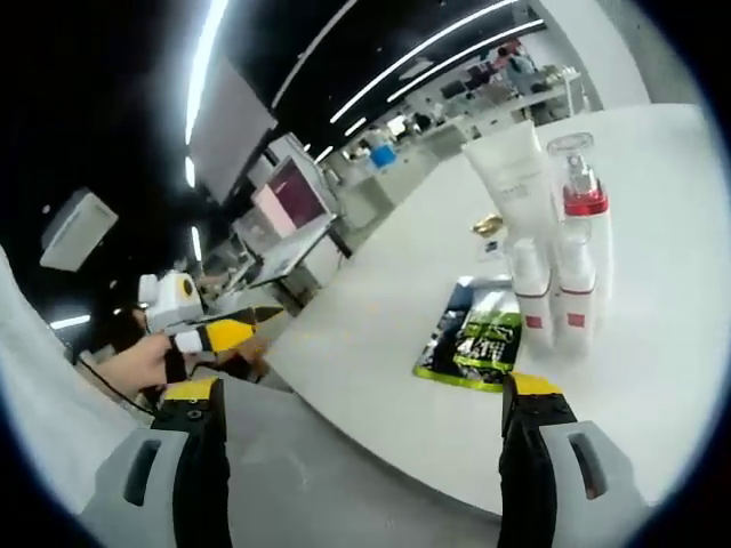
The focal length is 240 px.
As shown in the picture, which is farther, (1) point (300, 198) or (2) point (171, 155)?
(2) point (171, 155)

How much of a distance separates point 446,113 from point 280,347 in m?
4.747

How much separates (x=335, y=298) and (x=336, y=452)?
389 millimetres

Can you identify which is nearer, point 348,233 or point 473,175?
point 473,175

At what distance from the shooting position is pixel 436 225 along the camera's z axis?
54.8 centimetres

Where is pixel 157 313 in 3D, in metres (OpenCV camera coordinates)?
(-0.249, 0.047, 0.213)

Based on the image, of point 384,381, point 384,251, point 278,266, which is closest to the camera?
point 384,381

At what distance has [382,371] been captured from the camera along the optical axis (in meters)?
0.296

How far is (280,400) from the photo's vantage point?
348 millimetres

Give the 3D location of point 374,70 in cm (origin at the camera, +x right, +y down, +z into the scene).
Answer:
(21.4, -364.4, 316.6)

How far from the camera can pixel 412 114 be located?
386.8 cm

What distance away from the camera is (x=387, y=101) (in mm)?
3798

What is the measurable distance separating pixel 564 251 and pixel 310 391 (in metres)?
0.376

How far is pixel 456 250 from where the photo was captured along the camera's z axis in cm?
41.2

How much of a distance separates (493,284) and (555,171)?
0.612ft

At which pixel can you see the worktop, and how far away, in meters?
(377, 308), 0.428 meters

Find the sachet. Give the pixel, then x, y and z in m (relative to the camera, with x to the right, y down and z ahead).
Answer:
(474, 335), at (0.125, 0.067, 0.243)

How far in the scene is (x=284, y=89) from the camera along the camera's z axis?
2.649m

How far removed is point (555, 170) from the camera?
0.117 m

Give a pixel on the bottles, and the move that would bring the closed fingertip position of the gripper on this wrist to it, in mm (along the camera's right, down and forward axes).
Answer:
(562, 244), offset (113, -74, -17)
